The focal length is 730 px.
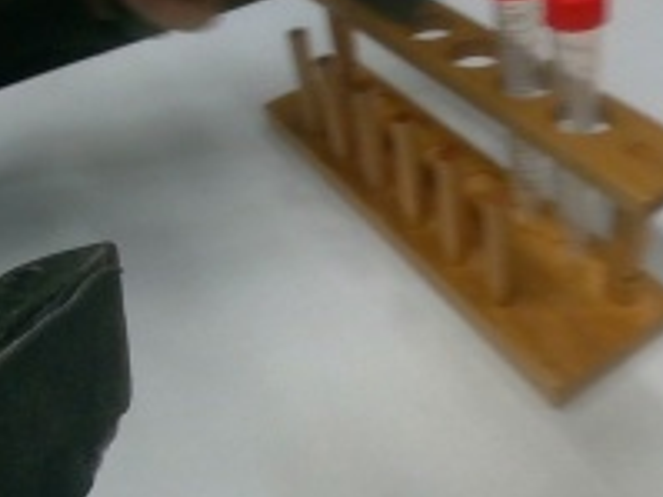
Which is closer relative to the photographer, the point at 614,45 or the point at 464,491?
the point at 464,491

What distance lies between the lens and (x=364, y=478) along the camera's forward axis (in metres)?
0.261

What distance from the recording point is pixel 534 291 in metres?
0.288

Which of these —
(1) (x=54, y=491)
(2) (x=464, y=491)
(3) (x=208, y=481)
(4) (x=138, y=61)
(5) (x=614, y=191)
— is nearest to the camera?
(1) (x=54, y=491)

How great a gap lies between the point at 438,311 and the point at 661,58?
0.761ft

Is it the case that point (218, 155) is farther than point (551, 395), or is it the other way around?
point (218, 155)

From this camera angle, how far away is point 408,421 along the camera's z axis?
0.900ft

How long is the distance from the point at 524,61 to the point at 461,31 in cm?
4.7

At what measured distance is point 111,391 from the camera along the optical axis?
8.4 cm

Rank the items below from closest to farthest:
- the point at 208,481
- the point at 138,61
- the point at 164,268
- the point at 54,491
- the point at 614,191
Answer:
the point at 54,491 → the point at 614,191 → the point at 208,481 → the point at 164,268 → the point at 138,61

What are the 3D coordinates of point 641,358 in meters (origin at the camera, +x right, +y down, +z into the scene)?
(0.122, 0.043, 0.275)

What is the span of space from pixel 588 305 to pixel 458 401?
64 mm

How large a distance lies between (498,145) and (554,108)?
0.132m

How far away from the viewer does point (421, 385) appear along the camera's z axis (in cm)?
28.5

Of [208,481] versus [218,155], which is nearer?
[208,481]

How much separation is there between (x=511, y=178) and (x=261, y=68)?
210mm

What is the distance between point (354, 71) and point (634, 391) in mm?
234

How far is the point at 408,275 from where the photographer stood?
327 millimetres

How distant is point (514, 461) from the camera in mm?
255

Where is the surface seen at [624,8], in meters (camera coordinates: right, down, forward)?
(0.196, -0.160, 0.460)

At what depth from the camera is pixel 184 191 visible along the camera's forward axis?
0.396m

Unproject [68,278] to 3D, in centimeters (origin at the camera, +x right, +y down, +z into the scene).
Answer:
(-2.7, 0.3, 7.9)

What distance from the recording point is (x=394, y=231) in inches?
12.87
